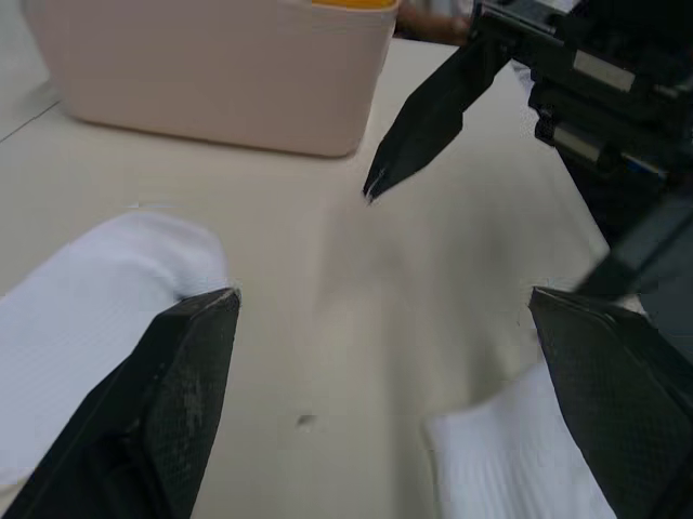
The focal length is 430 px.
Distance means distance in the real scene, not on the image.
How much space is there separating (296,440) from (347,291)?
0.079 metres

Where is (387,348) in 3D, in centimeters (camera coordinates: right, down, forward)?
(1.7, 4.0, 19.0)

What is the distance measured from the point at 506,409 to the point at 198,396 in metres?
0.137

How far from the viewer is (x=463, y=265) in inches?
9.26

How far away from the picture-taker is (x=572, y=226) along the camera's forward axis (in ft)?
0.897

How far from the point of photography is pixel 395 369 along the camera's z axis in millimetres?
182

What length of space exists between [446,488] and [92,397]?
0.125 m

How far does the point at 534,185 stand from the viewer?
0.307 metres

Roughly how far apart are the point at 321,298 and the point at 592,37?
0.147 meters

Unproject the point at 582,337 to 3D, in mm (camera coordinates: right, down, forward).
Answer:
(43, 15, 79)

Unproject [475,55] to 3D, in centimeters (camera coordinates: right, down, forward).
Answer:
(4.6, -7.4, 15.3)

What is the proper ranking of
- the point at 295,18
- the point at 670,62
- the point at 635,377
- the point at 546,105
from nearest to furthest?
1. the point at 635,377
2. the point at 670,62
3. the point at 546,105
4. the point at 295,18

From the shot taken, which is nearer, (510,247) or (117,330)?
(117,330)

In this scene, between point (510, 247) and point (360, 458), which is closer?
point (360, 458)

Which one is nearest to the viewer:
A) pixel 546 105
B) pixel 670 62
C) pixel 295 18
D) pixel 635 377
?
pixel 635 377

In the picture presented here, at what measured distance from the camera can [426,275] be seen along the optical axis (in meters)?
0.227

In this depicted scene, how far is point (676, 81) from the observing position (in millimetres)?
113

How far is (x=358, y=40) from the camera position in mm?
232

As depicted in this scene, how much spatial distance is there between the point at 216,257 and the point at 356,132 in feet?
0.438

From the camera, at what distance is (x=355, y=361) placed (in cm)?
18.3

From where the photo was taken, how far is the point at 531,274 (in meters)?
0.235

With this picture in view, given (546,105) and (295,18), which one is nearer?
(546,105)

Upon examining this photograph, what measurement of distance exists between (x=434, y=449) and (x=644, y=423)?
0.347ft
